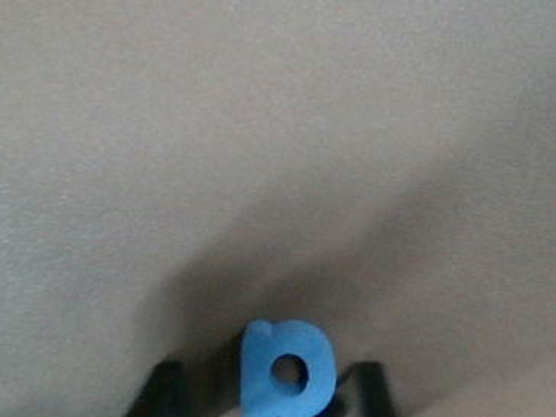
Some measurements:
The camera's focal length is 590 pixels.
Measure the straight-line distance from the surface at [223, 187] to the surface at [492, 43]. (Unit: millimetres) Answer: around 74 millimetres
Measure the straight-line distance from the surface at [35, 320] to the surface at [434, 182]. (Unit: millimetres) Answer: around 109 millimetres
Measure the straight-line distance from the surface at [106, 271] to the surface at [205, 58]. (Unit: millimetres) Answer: around 60 millimetres
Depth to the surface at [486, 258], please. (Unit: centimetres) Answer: around 14.9 centimetres
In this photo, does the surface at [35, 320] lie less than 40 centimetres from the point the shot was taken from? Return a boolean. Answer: true
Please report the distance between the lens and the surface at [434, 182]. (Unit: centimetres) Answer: around 14.5 centimetres
